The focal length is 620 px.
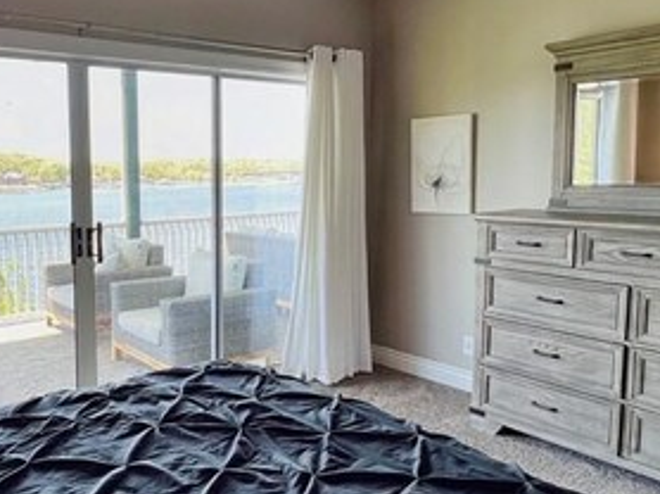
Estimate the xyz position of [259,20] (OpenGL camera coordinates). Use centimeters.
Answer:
(-48, 144, -388)

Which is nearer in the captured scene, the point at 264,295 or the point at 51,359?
the point at 51,359

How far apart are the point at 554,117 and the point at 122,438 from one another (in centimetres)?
304

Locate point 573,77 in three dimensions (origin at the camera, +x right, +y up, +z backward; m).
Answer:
(1.21, 0.91, -3.65)

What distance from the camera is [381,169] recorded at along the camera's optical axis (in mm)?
4674

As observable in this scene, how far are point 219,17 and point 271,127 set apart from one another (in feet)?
2.64

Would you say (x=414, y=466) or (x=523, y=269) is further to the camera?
(x=523, y=269)

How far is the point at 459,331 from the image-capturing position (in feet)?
14.2

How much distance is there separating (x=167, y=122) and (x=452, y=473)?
8.86 ft

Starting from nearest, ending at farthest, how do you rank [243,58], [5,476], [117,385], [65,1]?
[5,476] → [117,385] → [65,1] → [243,58]

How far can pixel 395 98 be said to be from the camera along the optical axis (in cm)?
453

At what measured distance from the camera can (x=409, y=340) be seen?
4.61 metres

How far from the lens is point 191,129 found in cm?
373

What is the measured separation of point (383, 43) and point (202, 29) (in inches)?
58.1

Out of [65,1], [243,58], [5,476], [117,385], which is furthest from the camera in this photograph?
[243,58]

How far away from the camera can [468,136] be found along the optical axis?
4.14 m

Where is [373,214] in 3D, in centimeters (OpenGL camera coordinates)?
(25, 24, -470)

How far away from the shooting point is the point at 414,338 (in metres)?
4.58

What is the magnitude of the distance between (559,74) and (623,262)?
1162mm

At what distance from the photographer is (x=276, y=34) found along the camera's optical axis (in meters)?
3.99

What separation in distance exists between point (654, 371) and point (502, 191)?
1.37 meters

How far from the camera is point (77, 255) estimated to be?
3190 mm

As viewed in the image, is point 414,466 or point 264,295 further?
point 264,295
